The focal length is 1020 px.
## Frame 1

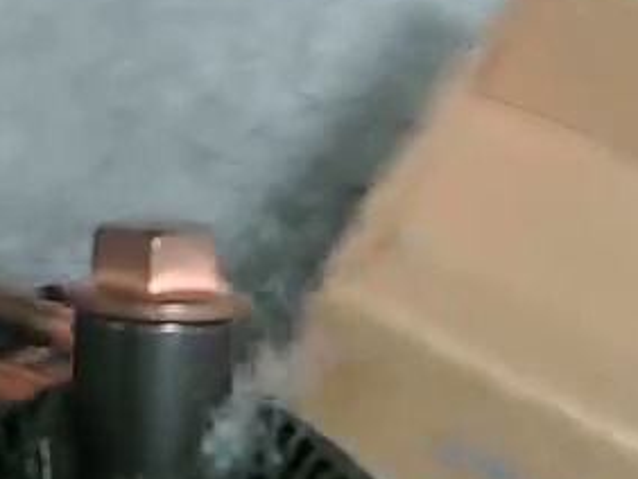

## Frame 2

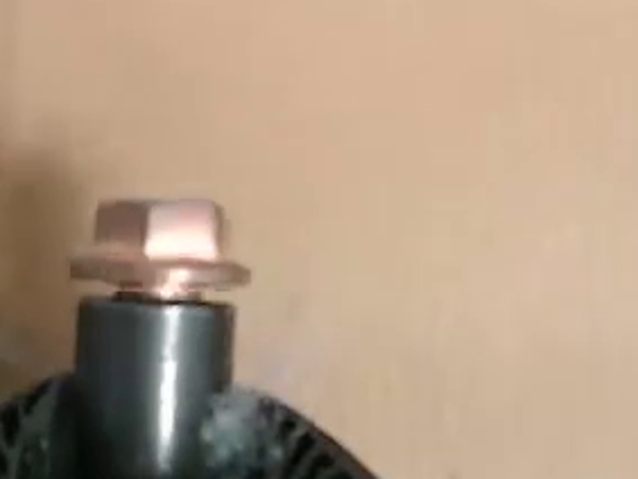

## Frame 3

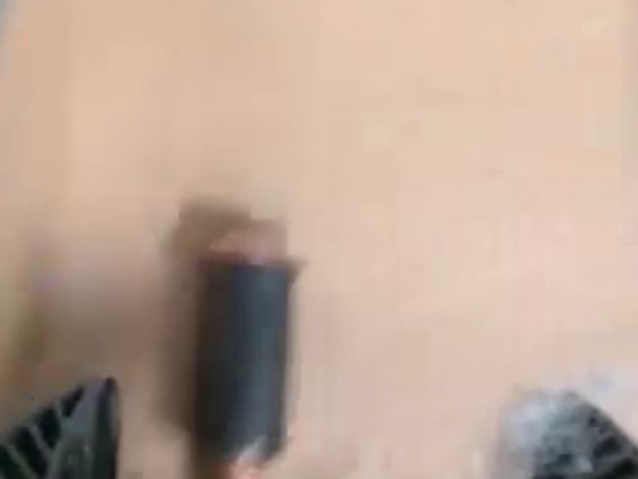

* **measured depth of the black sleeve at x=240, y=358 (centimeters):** 18.3
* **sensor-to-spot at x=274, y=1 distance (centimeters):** 22.1
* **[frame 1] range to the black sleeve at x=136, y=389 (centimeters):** 11.0
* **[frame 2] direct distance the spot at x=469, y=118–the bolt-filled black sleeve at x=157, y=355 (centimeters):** 8.7
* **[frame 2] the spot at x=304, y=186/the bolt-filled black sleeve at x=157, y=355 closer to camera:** bolt-filled black sleeve at x=157, y=355
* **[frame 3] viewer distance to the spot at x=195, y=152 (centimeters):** 21.0
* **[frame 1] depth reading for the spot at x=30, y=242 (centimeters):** 25.5
